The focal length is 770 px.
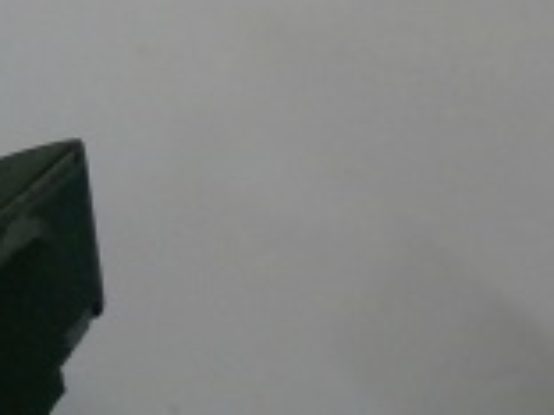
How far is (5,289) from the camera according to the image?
7.7 centimetres

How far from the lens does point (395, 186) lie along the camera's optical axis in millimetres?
157

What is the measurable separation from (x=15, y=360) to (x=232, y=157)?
0.091 meters

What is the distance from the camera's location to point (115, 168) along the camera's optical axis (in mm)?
169

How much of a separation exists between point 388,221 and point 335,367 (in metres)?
0.030

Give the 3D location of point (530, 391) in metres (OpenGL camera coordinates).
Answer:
(0.045, -0.033, -0.137)

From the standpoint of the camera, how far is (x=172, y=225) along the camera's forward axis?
16.2cm

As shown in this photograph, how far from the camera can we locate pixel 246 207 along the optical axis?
6.31 inches

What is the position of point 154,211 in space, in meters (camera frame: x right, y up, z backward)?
(-0.024, 0.000, -0.163)

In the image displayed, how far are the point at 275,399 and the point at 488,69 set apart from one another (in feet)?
0.271

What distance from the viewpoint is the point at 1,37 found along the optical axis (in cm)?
18.9

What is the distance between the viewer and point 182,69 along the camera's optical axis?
177mm

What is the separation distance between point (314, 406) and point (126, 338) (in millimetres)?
38

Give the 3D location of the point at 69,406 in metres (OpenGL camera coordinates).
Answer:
(-0.036, -0.035, -0.150)

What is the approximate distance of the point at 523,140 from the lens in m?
0.157

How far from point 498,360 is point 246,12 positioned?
0.097m

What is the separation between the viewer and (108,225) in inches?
6.44
